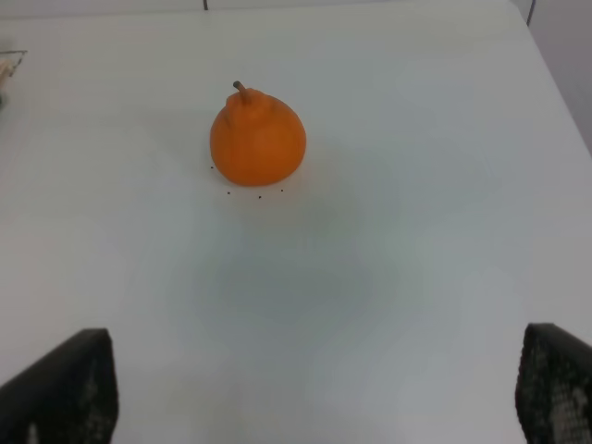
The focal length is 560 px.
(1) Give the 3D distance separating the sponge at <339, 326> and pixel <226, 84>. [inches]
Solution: Not found
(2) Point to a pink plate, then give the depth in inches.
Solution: No pink plate visible
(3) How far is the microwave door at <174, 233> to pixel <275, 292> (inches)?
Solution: Not in the image
(4) For this image, determine the depth of the orange. [inches]
Solution: 18.3 inches
